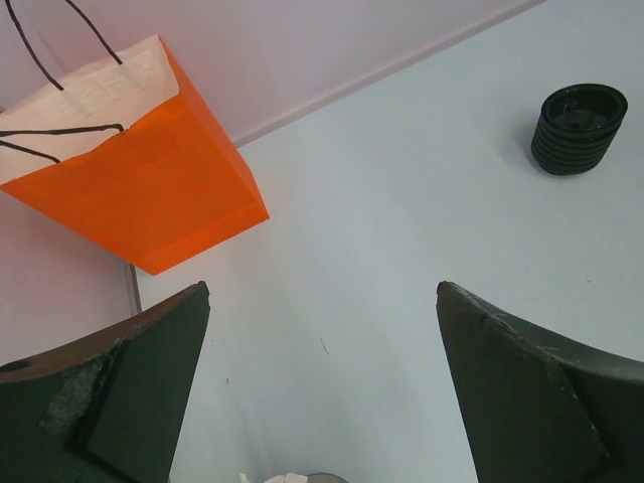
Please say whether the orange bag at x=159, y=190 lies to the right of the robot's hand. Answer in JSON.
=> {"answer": false}
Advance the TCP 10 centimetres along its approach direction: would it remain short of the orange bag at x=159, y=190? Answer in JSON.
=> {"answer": true}
